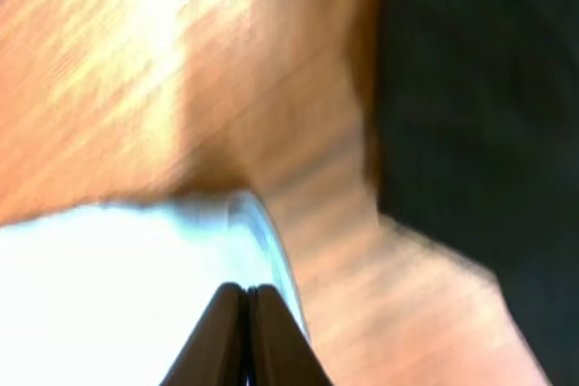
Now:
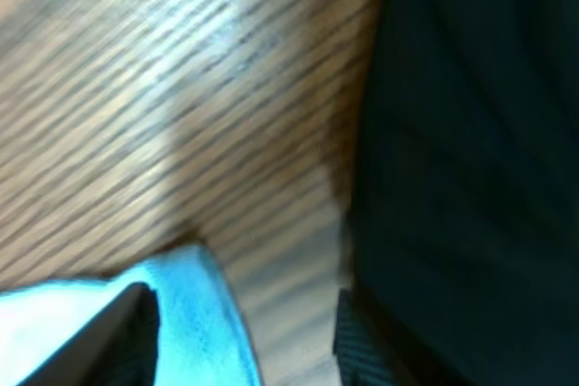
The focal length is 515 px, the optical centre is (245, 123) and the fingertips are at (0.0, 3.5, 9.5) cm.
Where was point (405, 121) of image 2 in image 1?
[423, 11]
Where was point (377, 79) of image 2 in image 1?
out of view
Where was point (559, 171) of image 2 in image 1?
[577, 50]
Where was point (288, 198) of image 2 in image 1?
[307, 99]
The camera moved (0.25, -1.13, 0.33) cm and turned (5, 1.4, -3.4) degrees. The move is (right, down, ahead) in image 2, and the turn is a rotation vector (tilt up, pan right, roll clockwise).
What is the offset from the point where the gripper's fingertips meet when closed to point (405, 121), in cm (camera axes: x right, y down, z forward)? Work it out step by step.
Match in image 1: (423, 11)
Lens distortion: small
With the camera's turn undone = (423, 11) rotated by (-5, -1.4, 3.4) degrees = (412, 68)
Disparity in y = 68 - 121 = -53 px
Pixels from centre = 68 - 123 = -55 px
Depth = (focal length * move down - pixels from centre * move ahead) / disparity = (515 * (-1.13) - (-55) * 0.33) / (-53) = (-581.95 - (-18.15)) / (-53) = -563.8 / (-53) = 10.6 cm
Right of the camera = (x - centre x) * depth / focal length = (405 - 245) * 10.6 / 515 = 3.3 cm
Down from the camera = (y - centre y) * depth / focal length = (121 - 123) * 10.6 / 515 = 0.0 cm
Offset = (right, down, depth) - fingertips = (3.3, 0.0, 10.6) - (0.0, 3.5, 9.5) = (3.3, -3.5, 1.1) cm
Between the fingers? no
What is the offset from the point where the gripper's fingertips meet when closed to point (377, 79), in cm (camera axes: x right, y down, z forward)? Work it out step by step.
Match in image 1: out of view, so can't triangulate
Depth by eye ≈ 11.1 cm
Right of the camera = (x - centre x) * depth / focal length = (377 - 245) * 11.1 / 515 = 2.8 cm
Down from the camera = (y - centre y) * depth / focal length = (79 - 123) * 11.1 / 515 = -0.9 cm
Offset = (right, down, depth) - fingertips = (2.8, -0.9, 11.1) - (0.0, 3.5, 9.5) = (2.8, -4.4, 1.6) cm
Between the fingers? no
